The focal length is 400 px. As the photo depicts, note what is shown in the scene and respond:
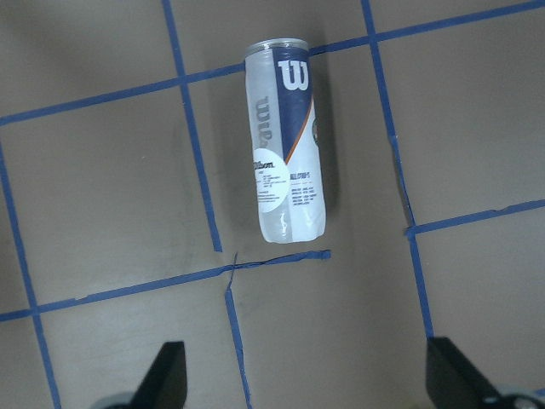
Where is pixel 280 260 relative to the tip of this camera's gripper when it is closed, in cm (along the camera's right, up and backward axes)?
(-0.3, -1.1, -33.7)

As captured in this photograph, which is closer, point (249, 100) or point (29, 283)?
point (249, 100)

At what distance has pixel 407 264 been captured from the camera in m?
0.50

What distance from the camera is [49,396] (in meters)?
0.51

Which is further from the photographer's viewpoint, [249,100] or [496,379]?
[496,379]

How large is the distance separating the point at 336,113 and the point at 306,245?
0.17m

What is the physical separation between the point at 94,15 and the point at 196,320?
398mm

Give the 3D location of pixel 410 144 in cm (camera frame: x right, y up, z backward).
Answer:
(16.8, 7.6, -48.8)

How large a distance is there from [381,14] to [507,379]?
484 mm

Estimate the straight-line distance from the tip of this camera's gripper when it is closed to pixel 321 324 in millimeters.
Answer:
356

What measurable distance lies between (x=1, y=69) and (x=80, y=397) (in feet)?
1.40

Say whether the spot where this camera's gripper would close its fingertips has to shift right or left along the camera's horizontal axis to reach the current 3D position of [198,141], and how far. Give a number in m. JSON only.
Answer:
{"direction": "left", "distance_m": 0.105}

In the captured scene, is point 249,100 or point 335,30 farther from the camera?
point 335,30

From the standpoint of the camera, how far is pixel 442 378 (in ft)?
0.43

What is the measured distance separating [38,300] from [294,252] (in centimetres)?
33.0

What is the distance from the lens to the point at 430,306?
0.50 metres

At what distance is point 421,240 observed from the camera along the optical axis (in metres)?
0.49

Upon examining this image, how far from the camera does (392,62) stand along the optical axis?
483 millimetres

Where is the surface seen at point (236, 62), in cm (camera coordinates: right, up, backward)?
(-4.6, 17.6, -48.5)

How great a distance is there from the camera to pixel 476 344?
0.50m

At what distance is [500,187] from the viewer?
1.607 ft

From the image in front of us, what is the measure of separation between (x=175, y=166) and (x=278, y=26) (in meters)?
0.21

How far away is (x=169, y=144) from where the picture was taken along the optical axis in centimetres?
49.1

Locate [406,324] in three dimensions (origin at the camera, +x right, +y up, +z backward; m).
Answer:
(0.168, -0.150, -0.500)

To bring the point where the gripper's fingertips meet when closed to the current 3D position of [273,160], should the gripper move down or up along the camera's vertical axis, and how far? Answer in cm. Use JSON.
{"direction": "up", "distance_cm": 10.6}
